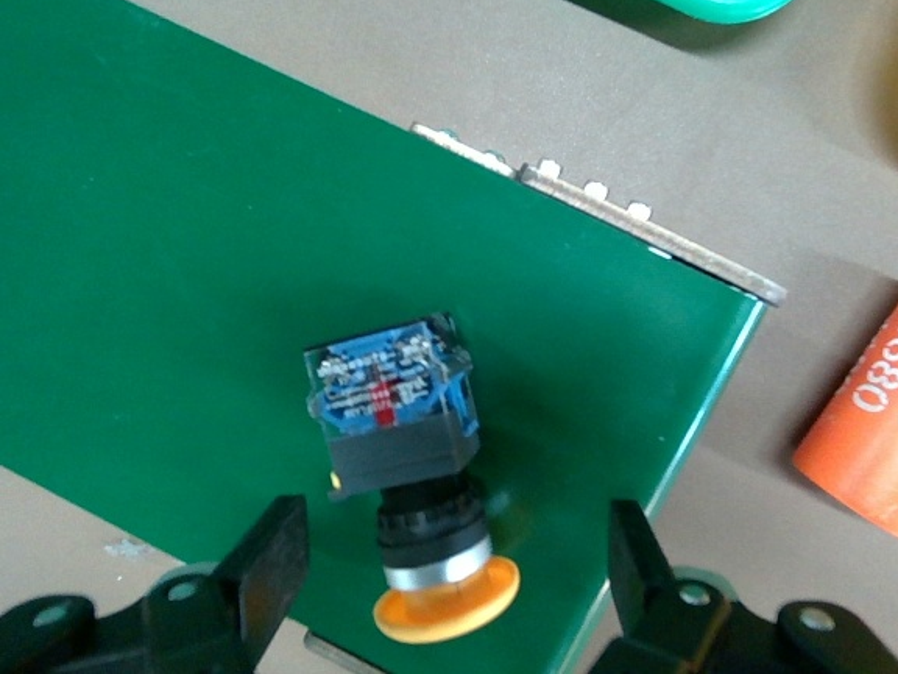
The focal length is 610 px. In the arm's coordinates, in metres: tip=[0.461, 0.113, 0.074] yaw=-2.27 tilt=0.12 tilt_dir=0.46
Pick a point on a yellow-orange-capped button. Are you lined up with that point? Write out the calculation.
Yellow-orange-capped button: pixel (398, 440)
Spot straight below the gripper: (463, 522)
Offset right in the image ~ -0.013 m
Offset up in the image ~ 0.025 m
Image right, in the arm's axes = (cos(yaw), sin(yaw)) = (cos(-2.27), sin(-2.27)) = (-0.644, -0.765)
Image up, in the arm's axes = (-sin(yaw), cos(yaw)) = (0.765, -0.644)
Move = offset right * image right + offset up * image up = -0.013 * (-0.644, -0.765) + 0.025 * (0.765, -0.644) = (0.027, -0.006) m
New position = tip + move = (0.461, 0.113) + (0.027, -0.006) = (0.488, 0.107) m
Distance to move = sqrt(0.027**2 + (-0.006)**2) = 0.028 m
Lined up (within 0.02 m)? 0.028 >= 0.02, so no
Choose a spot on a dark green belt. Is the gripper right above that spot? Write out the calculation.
Dark green belt: pixel (186, 222)
Spot straight below the gripper: (463, 522)
Offset right in the image ~ -0.082 m
Offset up in the image ~ 0.083 m
Image right, in the arm's axes = (cos(yaw), sin(yaw)) = (cos(-2.27), sin(-2.27)) = (-0.644, -0.765)
Image up, in the arm's axes = (-sin(yaw), cos(yaw)) = (0.765, -0.644)
Move = offset right * image right + offset up * image up = -0.082 * (-0.644, -0.765) + 0.083 * (0.765, -0.644) = (0.116, 0.009) m
New position = tip + move = (0.461, 0.113) + (0.116, 0.009) = (0.577, 0.122) m
Distance to move = sqrt(0.116**2 + 0.009**2) = 0.116 m
Lined up (within 0.02 m)? 0.116 >= 0.02, so no
